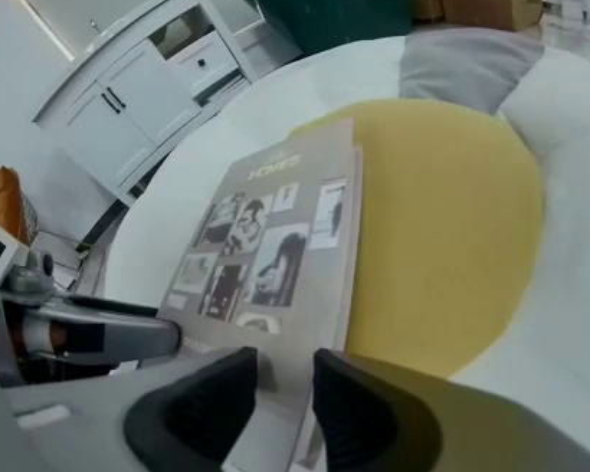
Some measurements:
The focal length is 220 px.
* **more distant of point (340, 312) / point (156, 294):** point (156, 294)
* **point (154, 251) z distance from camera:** 29.0 centimeters
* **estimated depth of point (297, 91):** 41.6 centimeters
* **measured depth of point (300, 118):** 35.6 centimeters
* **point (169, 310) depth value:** 14.8 centimeters
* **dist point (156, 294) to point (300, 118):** 35.3 centimeters
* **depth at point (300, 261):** 12.6 centimeters
